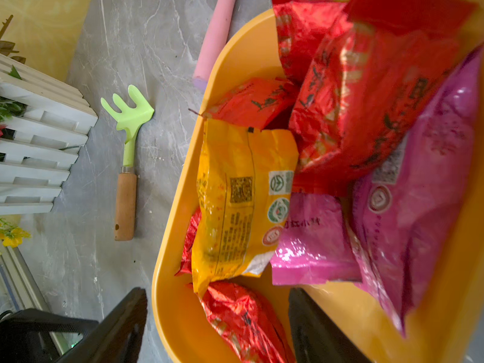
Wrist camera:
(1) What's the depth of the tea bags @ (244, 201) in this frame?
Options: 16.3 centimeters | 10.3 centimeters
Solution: 10.3 centimeters
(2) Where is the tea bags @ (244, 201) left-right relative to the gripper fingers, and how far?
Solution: 1.5 centimeters right
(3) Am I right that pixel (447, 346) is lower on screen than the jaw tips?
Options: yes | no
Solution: yes
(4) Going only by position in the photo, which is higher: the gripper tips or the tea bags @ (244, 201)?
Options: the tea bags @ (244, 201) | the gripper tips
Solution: the tea bags @ (244, 201)
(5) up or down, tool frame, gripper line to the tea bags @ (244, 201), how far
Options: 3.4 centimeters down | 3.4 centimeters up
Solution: 3.4 centimeters up
